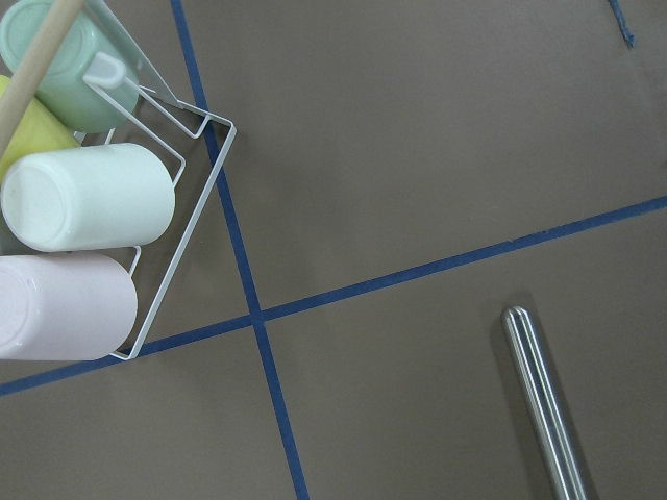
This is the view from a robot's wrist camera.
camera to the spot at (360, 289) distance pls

42.7 cm

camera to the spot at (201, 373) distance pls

42.0 cm

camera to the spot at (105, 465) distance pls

41.1 cm

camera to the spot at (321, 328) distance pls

42.3 cm

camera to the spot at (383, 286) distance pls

42.7 cm

